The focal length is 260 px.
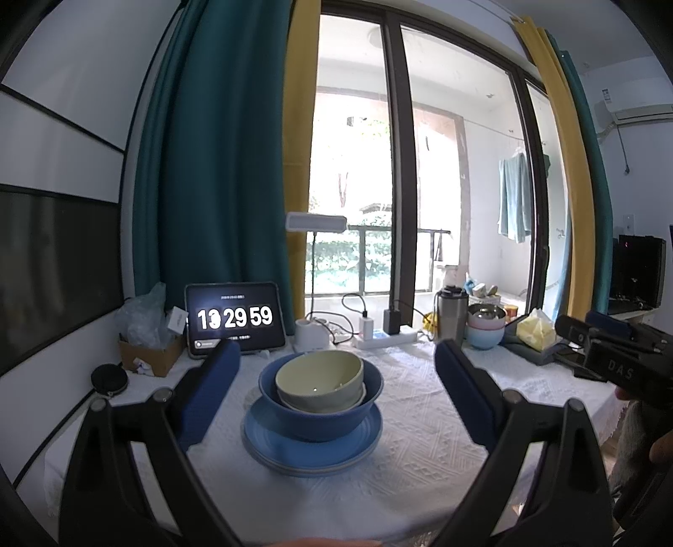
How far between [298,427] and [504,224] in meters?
2.220

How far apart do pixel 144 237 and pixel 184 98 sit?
386mm

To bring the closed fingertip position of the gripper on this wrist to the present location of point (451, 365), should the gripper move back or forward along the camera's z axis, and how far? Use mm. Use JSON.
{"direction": "back", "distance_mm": 36}

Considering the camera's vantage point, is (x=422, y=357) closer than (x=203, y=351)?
No

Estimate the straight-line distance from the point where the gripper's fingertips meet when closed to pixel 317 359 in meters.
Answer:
0.252

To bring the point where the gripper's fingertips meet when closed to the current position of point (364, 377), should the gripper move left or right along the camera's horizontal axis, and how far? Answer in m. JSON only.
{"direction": "right", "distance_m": 0.041}

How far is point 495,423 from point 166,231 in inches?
28.50

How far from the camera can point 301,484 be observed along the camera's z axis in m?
0.227

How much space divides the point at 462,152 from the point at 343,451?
2.762 metres

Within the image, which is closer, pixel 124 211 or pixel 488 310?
pixel 124 211

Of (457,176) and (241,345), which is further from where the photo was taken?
(457,176)

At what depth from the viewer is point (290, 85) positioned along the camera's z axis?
55.9 cm

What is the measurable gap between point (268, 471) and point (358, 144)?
6.413ft

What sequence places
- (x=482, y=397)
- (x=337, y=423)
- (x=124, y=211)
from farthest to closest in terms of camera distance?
(x=124, y=211), (x=337, y=423), (x=482, y=397)

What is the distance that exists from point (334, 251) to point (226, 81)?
183.1 cm

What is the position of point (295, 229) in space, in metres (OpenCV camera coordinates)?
(-0.091, -0.097, 0.593)

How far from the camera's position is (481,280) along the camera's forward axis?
2.424 metres

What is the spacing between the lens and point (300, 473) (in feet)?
0.806

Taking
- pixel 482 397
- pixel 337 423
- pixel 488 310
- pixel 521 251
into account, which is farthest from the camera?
pixel 521 251

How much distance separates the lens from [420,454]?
0.276m

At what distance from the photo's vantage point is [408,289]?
850 millimetres

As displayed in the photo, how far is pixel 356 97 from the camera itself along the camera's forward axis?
1704 millimetres

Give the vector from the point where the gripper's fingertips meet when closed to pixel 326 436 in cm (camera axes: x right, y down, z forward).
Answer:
(-1.0, 17.0, 14.3)

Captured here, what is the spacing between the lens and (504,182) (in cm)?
177.0

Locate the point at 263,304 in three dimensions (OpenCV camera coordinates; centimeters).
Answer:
(-18.1, 8.3, 63.5)

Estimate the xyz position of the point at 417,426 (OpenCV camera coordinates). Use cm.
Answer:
(13.1, 24.5, 34.1)

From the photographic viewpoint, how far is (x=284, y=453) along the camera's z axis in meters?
0.269
